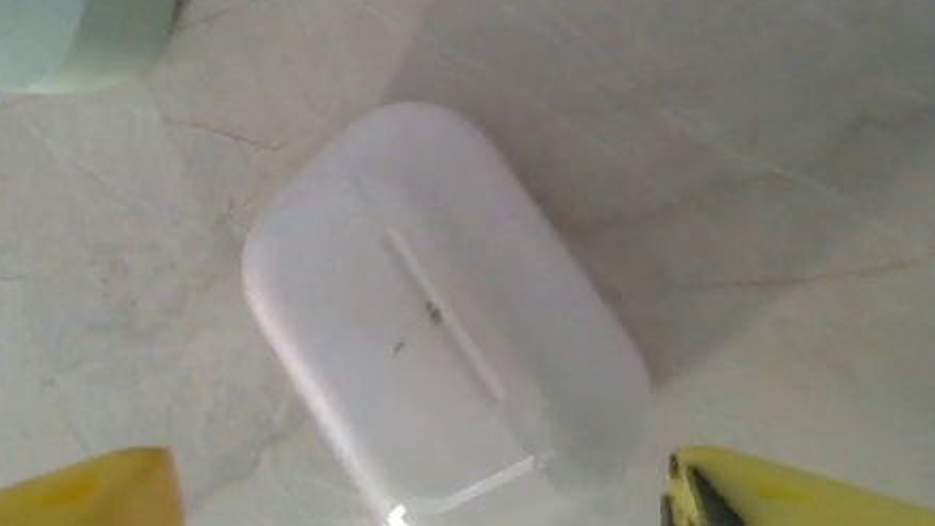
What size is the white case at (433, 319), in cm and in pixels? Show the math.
Physical size: about 5.5 cm
Endpoints: (324, 150), (555, 508)
Apparent size = sqrt((555 - 324)^2 + (508 - 150)^2) = 426 px
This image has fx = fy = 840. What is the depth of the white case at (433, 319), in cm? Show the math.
Distance = focal length * physical size / apparent size = 840 * 5.5 / 426 = 10.8 cm
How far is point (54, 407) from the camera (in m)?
0.180
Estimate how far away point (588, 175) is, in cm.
11.8
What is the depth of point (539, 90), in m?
0.120
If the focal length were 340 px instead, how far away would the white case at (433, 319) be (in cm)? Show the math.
Distance = focal length * physical size / apparent size = 340 * 5.5 / 426 = 4.4 cm
